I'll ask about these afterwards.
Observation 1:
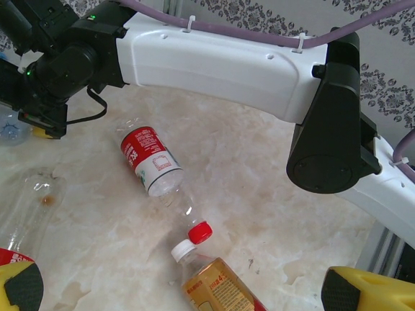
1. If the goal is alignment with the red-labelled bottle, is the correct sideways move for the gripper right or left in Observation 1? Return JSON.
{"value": "left"}
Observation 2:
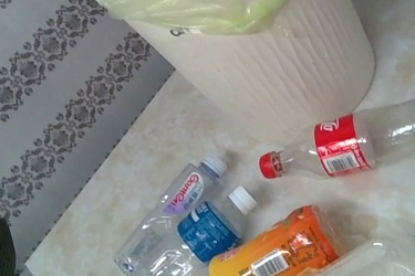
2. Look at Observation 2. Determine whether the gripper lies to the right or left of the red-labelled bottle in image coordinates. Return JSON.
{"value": "left"}
